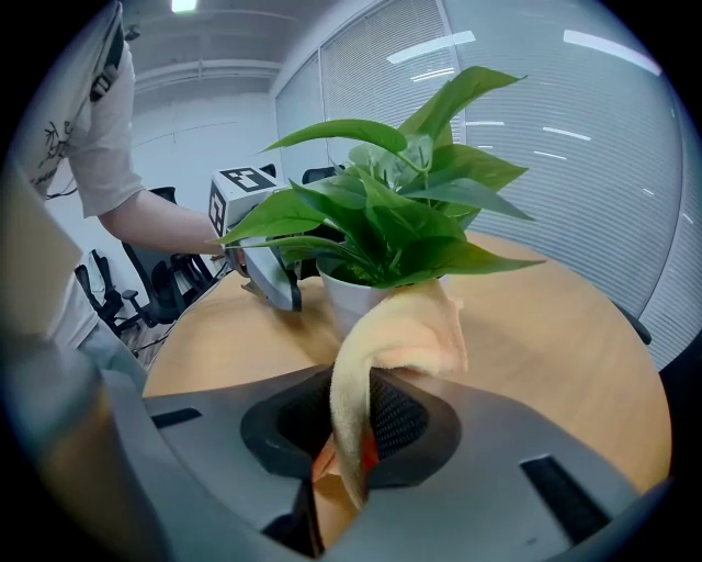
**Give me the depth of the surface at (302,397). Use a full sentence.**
Along the camera's viewing axis, the surface at (302,397) is 2.6 in out.

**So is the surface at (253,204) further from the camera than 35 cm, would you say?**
No

